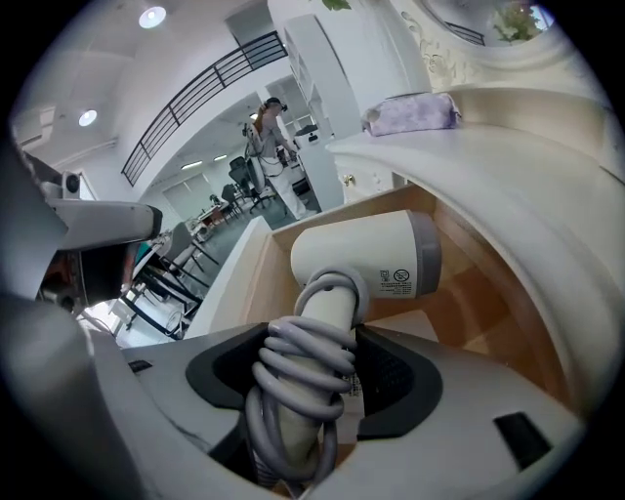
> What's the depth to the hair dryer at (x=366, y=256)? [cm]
10.3 centimeters.
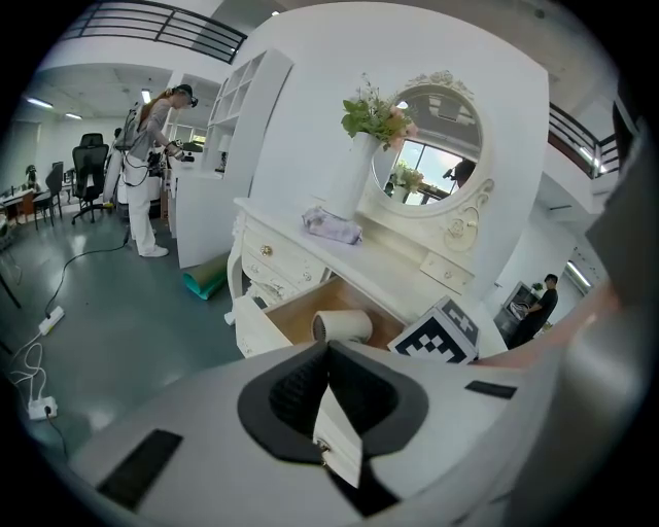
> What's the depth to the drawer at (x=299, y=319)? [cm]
29.9 centimeters.
